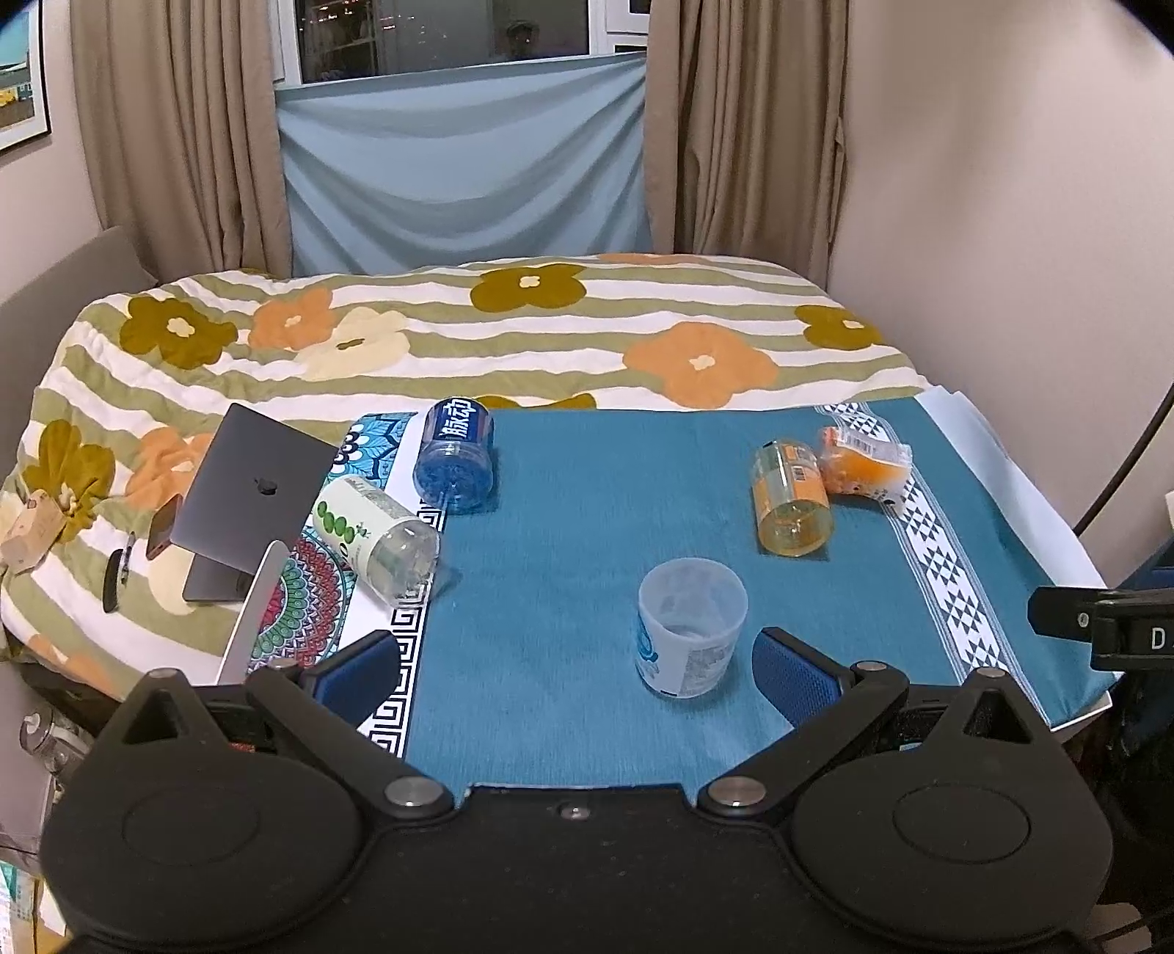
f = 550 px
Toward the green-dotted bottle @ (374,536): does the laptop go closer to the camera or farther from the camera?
closer
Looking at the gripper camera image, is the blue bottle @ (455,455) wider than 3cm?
yes
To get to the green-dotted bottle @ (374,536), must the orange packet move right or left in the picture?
left
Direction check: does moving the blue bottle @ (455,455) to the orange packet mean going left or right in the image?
right
